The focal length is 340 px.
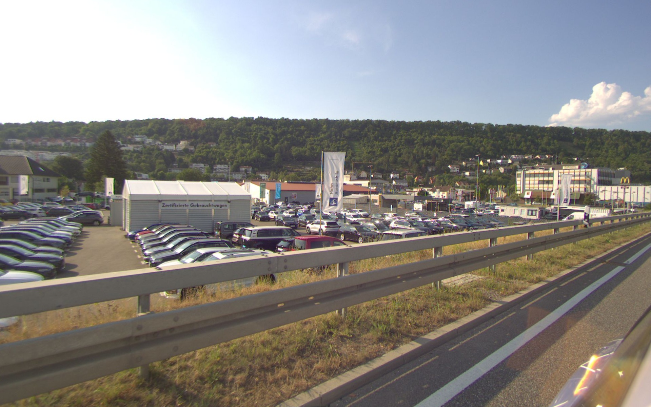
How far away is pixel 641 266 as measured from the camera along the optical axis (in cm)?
775

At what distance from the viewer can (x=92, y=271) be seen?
1736cm

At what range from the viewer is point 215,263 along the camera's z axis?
12.9 m

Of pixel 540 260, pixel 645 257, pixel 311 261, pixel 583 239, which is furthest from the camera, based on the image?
pixel 311 261

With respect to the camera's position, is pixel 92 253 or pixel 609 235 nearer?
pixel 609 235

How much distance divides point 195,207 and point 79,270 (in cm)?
1647

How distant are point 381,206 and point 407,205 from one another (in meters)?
5.94

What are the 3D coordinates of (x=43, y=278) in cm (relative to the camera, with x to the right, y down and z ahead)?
(-1063, 292, 1288)

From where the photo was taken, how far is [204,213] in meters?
34.3

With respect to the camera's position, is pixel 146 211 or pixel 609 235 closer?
pixel 609 235

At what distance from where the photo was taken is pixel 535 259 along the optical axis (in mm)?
7546

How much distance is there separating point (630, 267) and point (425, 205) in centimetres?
6400

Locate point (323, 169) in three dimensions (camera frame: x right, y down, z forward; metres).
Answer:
(0.17, -2.01, 23.58)

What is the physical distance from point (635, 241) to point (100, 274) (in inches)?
902

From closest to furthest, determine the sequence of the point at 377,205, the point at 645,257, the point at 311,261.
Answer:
the point at 645,257 → the point at 311,261 → the point at 377,205

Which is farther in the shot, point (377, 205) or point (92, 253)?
point (377, 205)

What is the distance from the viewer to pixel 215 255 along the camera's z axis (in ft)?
44.3

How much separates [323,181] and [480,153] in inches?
1444

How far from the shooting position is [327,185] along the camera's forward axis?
2347 centimetres

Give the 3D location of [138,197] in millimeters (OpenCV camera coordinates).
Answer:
(-16797, -149, 30970)

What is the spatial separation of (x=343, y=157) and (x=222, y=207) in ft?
57.1

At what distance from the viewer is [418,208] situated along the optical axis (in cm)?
7058

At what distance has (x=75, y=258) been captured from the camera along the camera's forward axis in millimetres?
20788
